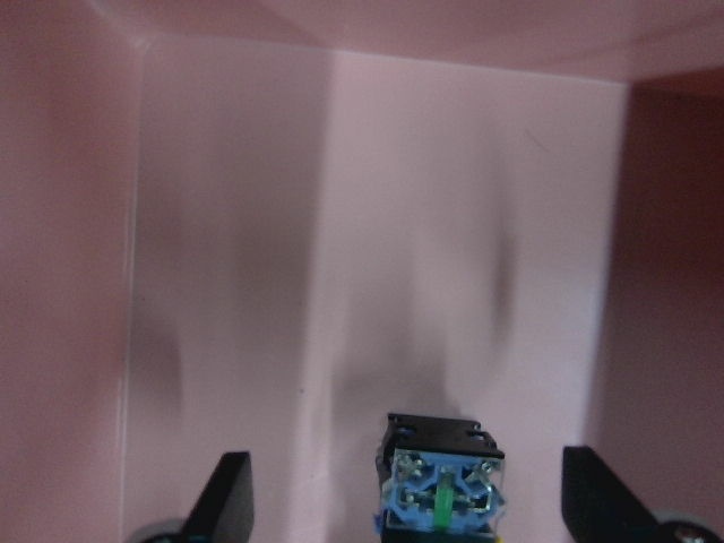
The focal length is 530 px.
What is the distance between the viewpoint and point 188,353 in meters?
0.175

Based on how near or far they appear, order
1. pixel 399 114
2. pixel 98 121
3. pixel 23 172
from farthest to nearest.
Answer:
pixel 399 114 → pixel 98 121 → pixel 23 172

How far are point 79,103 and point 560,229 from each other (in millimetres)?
150

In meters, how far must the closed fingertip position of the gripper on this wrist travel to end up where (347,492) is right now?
0.035

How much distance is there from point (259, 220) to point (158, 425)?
78mm

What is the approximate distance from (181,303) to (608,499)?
13.4 centimetres

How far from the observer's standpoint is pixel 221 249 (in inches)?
6.78

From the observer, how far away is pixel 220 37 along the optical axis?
0.165 meters

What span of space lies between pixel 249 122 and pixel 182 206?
35 millimetres

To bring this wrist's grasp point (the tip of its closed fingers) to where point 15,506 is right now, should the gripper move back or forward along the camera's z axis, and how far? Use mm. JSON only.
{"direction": "back", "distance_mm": 30}

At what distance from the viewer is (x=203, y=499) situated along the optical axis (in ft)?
0.393

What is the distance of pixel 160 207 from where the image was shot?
0.557 feet

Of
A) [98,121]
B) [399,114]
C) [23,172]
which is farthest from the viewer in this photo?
[399,114]

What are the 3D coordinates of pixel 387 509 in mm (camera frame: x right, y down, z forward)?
(7, 70, 155)

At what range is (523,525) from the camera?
189 millimetres

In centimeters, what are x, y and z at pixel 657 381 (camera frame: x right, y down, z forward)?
(10.4, 3.8, 18.5)

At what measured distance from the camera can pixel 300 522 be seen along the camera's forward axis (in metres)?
0.184

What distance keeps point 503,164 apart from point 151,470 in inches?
6.20

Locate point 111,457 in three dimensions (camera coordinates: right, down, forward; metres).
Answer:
(-0.084, 0.061, 0.174)

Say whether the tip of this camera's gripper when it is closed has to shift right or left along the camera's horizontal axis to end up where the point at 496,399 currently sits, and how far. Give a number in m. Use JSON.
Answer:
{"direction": "right", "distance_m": 0.034}

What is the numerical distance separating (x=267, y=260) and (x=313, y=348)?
3.4 cm

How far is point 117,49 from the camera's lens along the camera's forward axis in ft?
0.507

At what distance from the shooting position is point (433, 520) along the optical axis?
0.503 feet

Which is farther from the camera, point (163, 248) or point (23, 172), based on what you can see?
point (163, 248)

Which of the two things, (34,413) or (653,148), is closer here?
(34,413)

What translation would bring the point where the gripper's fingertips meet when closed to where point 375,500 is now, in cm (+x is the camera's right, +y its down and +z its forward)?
(-0.8, 2.2, 2.5)

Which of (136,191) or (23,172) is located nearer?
(23,172)
